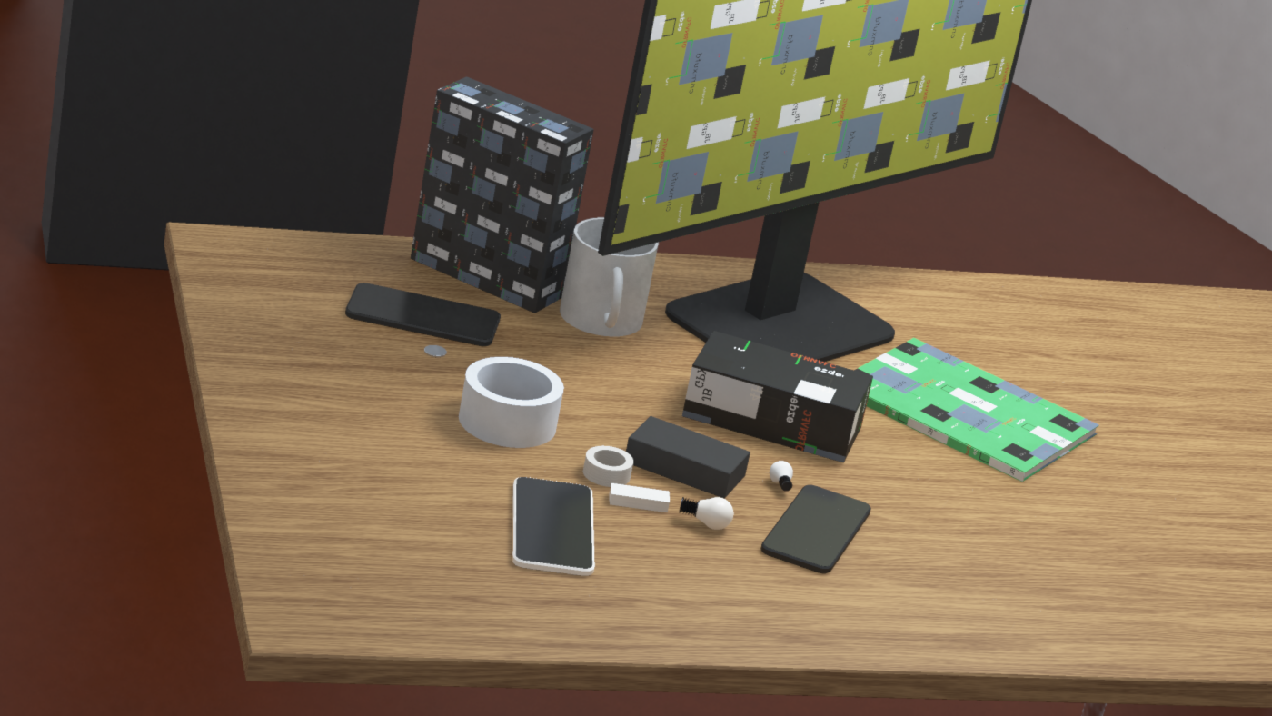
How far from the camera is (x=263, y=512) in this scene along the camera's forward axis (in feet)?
10.17

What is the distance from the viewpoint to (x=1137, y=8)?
6.34 metres

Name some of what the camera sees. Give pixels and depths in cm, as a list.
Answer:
- book [972, 410]: 350.7 cm

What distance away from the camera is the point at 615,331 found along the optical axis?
353.7 centimetres

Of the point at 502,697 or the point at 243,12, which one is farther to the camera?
the point at 243,12

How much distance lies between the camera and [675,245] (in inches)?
224.81

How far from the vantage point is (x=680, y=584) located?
3.12 m

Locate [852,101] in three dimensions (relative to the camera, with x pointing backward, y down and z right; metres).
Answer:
(-3.530, -0.272, 0.230)

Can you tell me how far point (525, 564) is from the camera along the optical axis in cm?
308.8

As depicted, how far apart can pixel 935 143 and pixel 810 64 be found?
0.27 m

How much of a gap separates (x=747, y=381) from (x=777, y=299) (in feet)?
0.86

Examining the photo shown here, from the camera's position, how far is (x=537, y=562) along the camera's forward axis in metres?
3.09

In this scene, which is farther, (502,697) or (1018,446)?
(502,697)

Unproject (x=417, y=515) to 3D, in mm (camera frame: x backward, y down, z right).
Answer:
(-3143, 149, -207)

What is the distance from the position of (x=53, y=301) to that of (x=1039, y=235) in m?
1.85

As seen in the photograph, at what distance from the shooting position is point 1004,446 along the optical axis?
3.45m

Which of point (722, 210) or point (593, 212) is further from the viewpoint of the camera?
point (593, 212)

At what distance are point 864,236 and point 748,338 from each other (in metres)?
2.33
